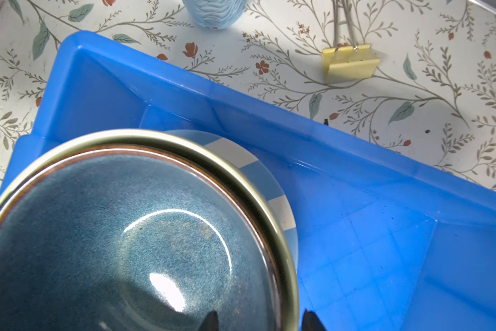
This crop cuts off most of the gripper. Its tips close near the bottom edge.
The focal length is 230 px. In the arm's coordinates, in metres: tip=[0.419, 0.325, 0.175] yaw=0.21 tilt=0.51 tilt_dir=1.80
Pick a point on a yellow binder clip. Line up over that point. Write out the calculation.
Yellow binder clip: at (349, 63)
Going straight down, the gripper lands at: (260, 306)
Error right in the image: about 0.089 m
Error up in the image: about 0.175 m
Image right, in the arm's axes = (cos(yaw), sin(yaw)) = (cos(0.21), sin(0.21)) = (0.978, 0.208)
Image up, in the arm's axes = (-sin(yaw), cos(yaw)) = (-0.208, 0.978)
Move = error right * image right + error up * image up = 0.089 * (0.978, 0.208) + 0.175 * (-0.208, 0.978) = (0.051, 0.190) m
Goal = tip + move = (0.419, 0.325) + (0.051, 0.190) = (0.470, 0.515) m
Distance to move = sqrt(0.051^2 + 0.190^2) = 0.197 m
Lined up before the move (within 0.02 m)? 0.197 >= 0.02, so no
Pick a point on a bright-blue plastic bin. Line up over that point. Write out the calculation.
Bright-blue plastic bin: at (428, 256)
Going straight down, the gripper lands at: (260, 306)
Error right in the image: about 0.174 m
Error up in the image: about -0.007 m, ignoring height (the point only appears above the landing spot because of the viewpoint)
Image right, in the arm's axes = (cos(yaw), sin(yaw)) = (cos(0.21), sin(0.21)) = (0.978, 0.208)
Image up, in the arm's axes = (-sin(yaw), cos(yaw)) = (-0.208, 0.978)
Move = error right * image right + error up * image up = 0.174 * (0.978, 0.208) + (-0.007) * (-0.208, 0.978) = (0.172, 0.029) m
Goal = tip + move = (0.419, 0.325) + (0.172, 0.029) = (0.591, 0.354) m
Distance to move = sqrt(0.172^2 + 0.029^2) = 0.174 m
Lined up before the move (within 0.02 m)? 0.174 >= 0.02, so no
